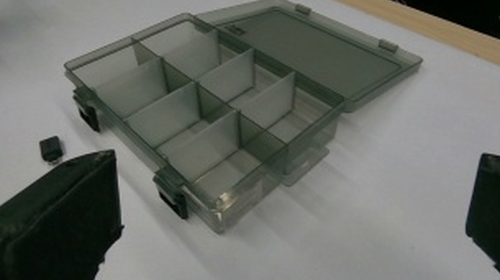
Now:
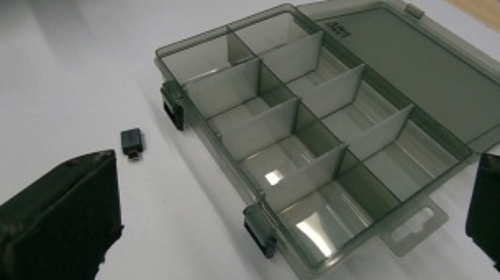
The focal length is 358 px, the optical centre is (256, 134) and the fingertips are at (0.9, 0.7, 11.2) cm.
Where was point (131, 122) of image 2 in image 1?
[49, 132]
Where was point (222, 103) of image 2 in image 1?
[134, 102]
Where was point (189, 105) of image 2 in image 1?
[100, 104]
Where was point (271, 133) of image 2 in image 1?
[179, 118]
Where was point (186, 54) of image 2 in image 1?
[95, 65]
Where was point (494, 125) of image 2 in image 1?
[371, 83]
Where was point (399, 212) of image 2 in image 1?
[285, 152]
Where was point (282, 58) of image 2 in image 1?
[183, 55]
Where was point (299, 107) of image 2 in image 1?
[199, 90]
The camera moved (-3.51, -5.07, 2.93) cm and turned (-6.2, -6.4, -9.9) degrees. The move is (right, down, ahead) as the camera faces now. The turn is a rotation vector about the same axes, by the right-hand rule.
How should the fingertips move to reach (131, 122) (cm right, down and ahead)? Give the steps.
Match in image 1: (49, 132)
Lens distortion: small
With the camera's turn undone = (49, 132) rotated by (6.2, 6.4, 9.9) degrees = (104, 64)
Shift in y = 64 - 122 = -58 px
Pixels from centre = 64 - 134 = -70 px
Depth = (focal length × move down - pixels from centre × move ahead) / shift = (358 × (-5.07) - (-70) × 2.93) / (-58) = (-1815.06 - (-205.1)) / (-58) = -1609.96 / (-58) = 27.8 cm
Right of the camera = (x - centre x) × depth / focal length = (131 - 256) × 27.8 / 358 = -9.7 cm
Down from the camera = (y - centre y) × depth / focal length = (122 - 134) × 27.8 / 358 = -0.9 cm
From the fingertips = (right, down, depth) - fingertips = (-9.7, -0.9, 27.8) - (0.9, 0.7, 11.2) = (-10.6, -1.6, 16.6) cm
Between the fingers? no
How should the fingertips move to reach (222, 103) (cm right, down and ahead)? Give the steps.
Match in image 1: (134, 102)
Lens distortion: small
With the camera's turn undone = (134, 102) rotated by (6.2, 6.4, 9.9) degrees = (186, 47)
Shift in y = 47 - 103 = -56 px
Pixels from centre = 47 - 134 = -87 px
Depth = (focal length × move down - pixels from centre × move ahead) / shift = (358 × (-5.07) - (-87) × 2.93) / (-56) = (-1815.06 - (-254.91)) / (-56) = -1560.15 / (-56) = 27.9 cm
Right of the camera = (x - centre x) × depth / focal length = (222 - 256) × 27.9 / 358 = -2.6 cm
Down from the camera = (y - centre y) × depth / focal length = (103 - 134) × 27.9 / 358 = -2.4 cm
From the fingertips = (right, down, depth) - fingertips = (-2.6, -2.4, 27.9) - (0.9, 0.7, 11.2) = (-3.5, -3.1, 16.7) cm
Between the fingers? no
